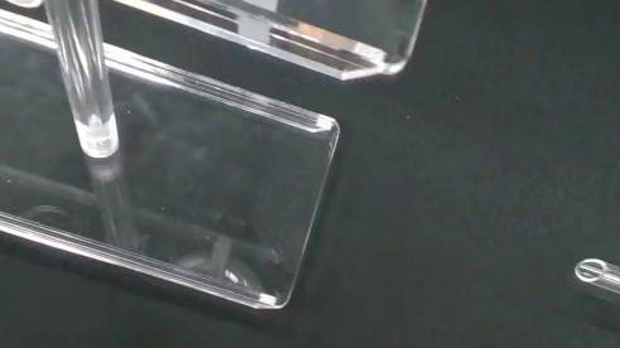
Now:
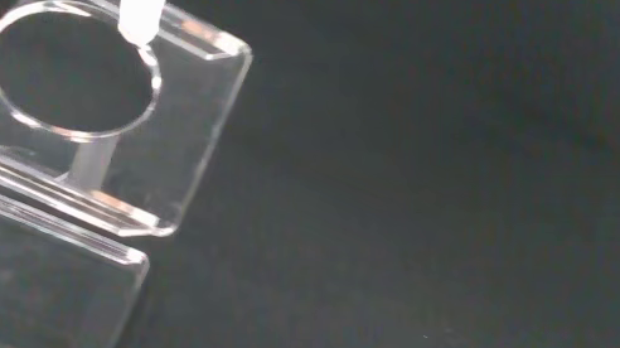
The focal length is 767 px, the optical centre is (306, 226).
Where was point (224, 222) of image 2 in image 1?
[417, 79]
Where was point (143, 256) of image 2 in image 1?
[333, 122]
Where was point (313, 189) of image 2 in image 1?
[514, 32]
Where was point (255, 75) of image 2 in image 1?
out of view
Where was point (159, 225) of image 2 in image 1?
[388, 60]
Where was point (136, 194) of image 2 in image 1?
[357, 29]
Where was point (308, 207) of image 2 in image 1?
[510, 53]
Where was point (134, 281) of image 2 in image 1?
[326, 150]
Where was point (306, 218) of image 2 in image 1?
[510, 66]
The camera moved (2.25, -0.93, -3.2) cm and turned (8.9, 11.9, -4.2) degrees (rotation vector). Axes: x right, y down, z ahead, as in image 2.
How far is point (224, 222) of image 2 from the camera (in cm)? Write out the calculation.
Same point in image 1: (417, 79)
Lens distortion: small
With the camera's turn undone = (417, 79) rotated by (-8.9, -11.9, 4.2) degrees = (262, 203)
Parallax in x = 262 − 224 = 38 px
Pixels from centre = 262 − 306 = -44 px
Depth = (focal length × move right − pixels from centre × move ahead) / parallax = (767 × 2.25 − (-44) × (-3.2)) / 38 = (1725.75 − 140.8) / 38 = 1584.95 / 38 = 41.7 cm
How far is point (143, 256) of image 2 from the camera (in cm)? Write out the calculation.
Same point in image 1: (333, 122)
Lens distortion: small
With the camera's turn undone = (333, 122) rotated by (-8.9, -11.9, 4.2) degrees = (176, 238)
Parallax in x = 176 − 143 = 33 px
Pixels from centre = 176 − 306 = -130 px
Depth = (focal length × move right − pixels from centre × move ahead) / parallax = (767 × 2.25 − (-130) × (-3.2)) / 33 = (1725.75 − 416) / 33 = 1309.75 / 33 = 39.7 cm
